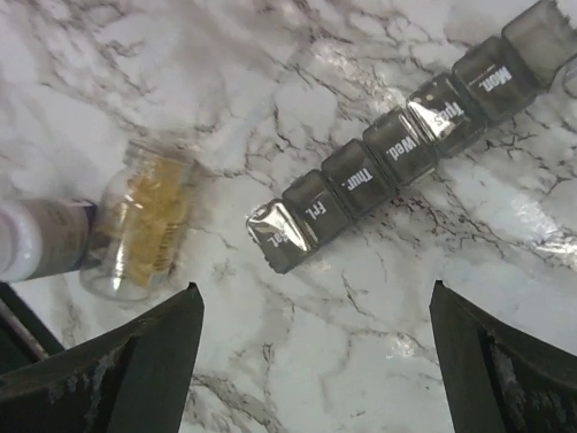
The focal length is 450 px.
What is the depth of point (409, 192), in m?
0.264
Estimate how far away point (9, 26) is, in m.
0.330
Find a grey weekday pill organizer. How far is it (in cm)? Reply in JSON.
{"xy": [539, 52], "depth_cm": 22.0}
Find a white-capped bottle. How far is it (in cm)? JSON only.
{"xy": [23, 239], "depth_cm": 25.5}
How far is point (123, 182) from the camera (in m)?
0.266
